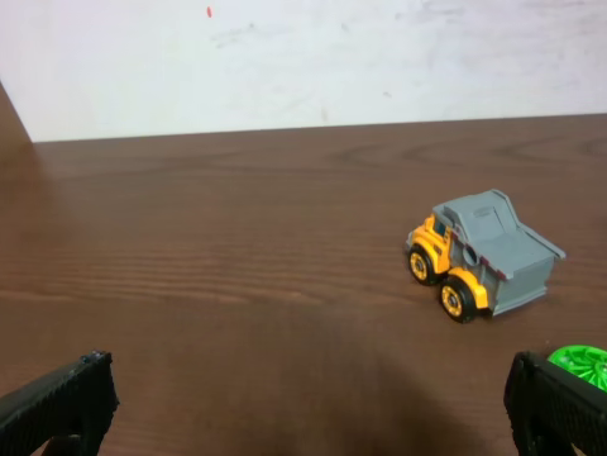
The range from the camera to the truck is 26.5 cm.
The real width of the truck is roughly 8.8 cm.
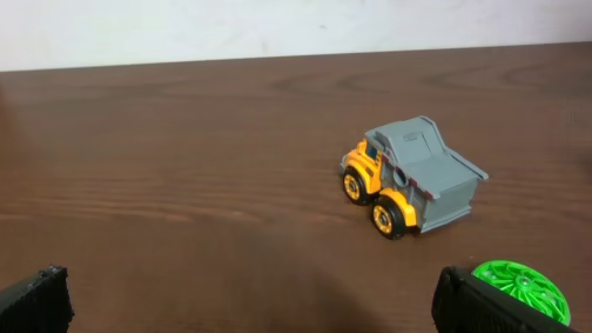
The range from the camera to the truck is 26.5 cm.
